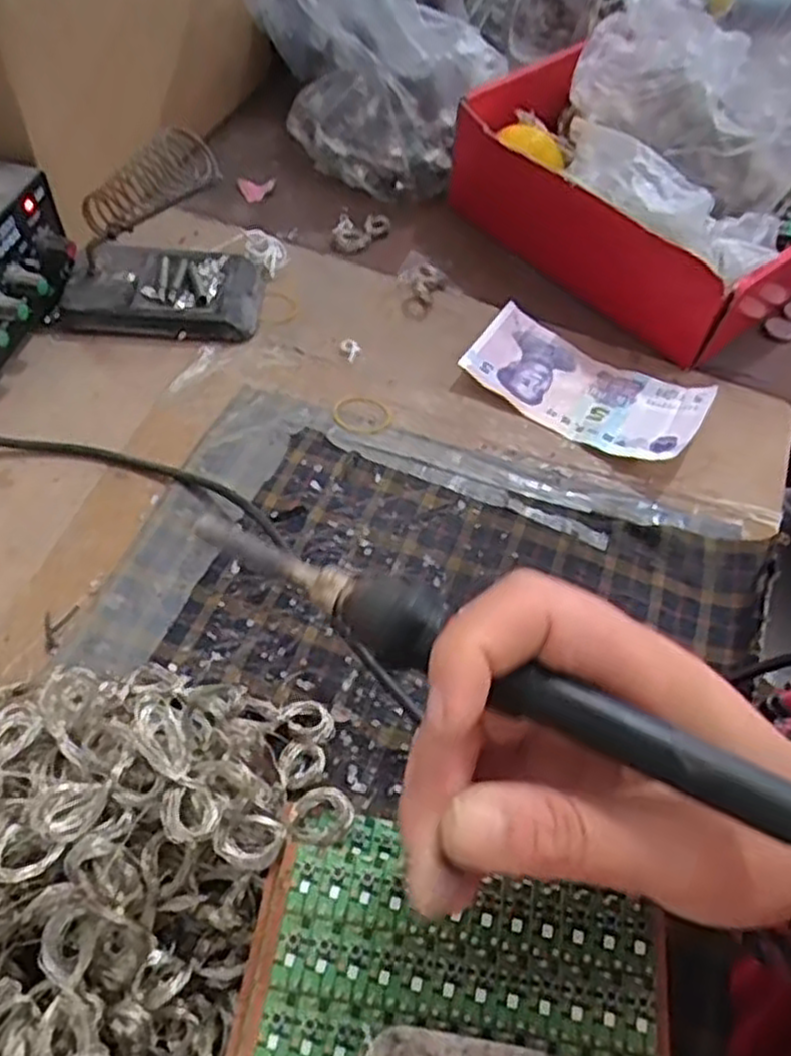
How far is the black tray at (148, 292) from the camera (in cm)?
45.8
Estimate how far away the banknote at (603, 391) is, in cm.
43.9
